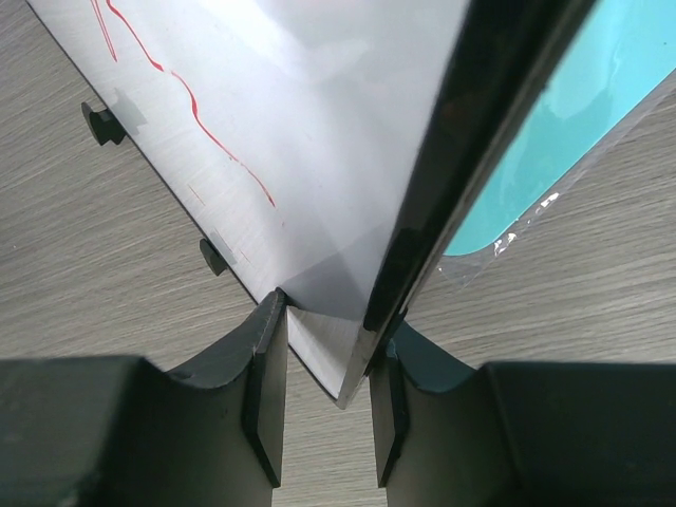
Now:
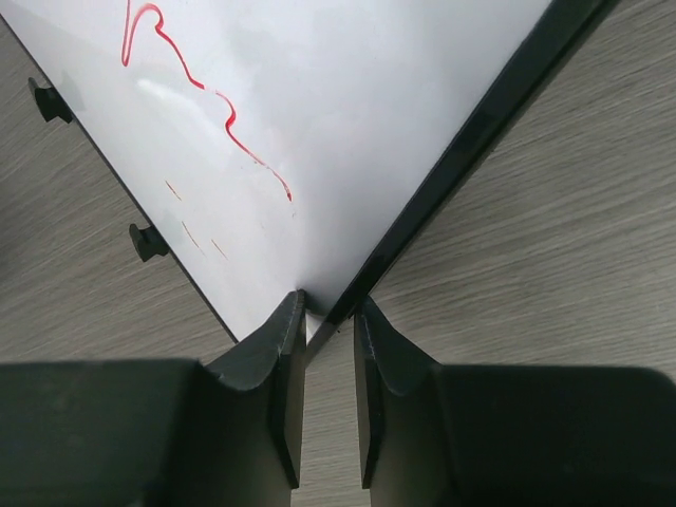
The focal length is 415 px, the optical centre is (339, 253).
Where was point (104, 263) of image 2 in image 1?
[139, 277]
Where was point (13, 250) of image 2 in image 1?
[32, 254]
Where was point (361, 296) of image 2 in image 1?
moved
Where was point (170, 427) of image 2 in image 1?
on the gripper
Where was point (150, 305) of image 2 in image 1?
[188, 326]
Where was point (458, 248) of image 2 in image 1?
[532, 298]
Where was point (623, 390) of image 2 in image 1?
on the gripper
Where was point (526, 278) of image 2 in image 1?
[599, 333]
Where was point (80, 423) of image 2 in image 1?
on the gripper
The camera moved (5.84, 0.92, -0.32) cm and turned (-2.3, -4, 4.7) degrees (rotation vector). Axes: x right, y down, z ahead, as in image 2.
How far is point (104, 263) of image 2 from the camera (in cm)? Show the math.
Match in image 1: (139, 277)
Lens distortion: small
Corrected for the turn = (139, 277) rotated by (2.3, 4, -4.7) degrees = (176, 274)
Disparity in x = 176 − 104 = 72 px
Pixels from centre = 176 − 339 = -163 px
Depth = (focal length × move right − pixels from centre × move ahead) ÷ disparity = (415 × 5.84 − (-163) × (-0.32)) ÷ 72 = (2423.6 − 52.16) ÷ 72 = 2371.44 ÷ 72 = 32.9 cm
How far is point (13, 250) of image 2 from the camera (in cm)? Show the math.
Match in image 1: (32, 254)
Lens distortion: small
Corrected for the turn = (32, 254) rotated by (2.3, 4, -4.7) degrees = (75, 261)
Disparity in x = 75 − 13 = 62 px
Pixels from centre = 75 − 339 = -264 px
Depth = (focal length × move right − pixels from centre × move ahead) ÷ disparity = (415 × 5.84 − (-264) × (-0.32)) ÷ 62 = (2423.6 − 84.48) ÷ 62 = 2339.12 ÷ 62 = 37.7 cm
